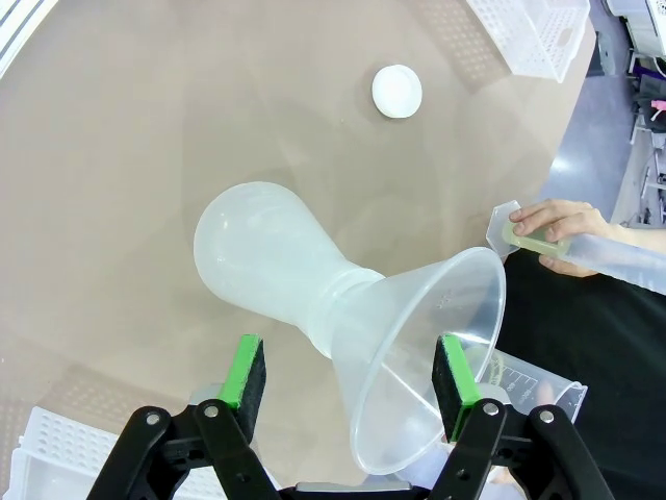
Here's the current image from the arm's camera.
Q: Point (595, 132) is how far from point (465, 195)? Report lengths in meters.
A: 2.705m.
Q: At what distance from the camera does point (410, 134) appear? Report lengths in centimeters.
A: 37.0cm.
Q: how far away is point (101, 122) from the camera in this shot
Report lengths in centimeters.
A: 22.8cm.
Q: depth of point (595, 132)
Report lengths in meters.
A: 2.260m.
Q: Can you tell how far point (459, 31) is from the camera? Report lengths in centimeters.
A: 37.0cm.
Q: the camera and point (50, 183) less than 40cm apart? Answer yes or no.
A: Yes.
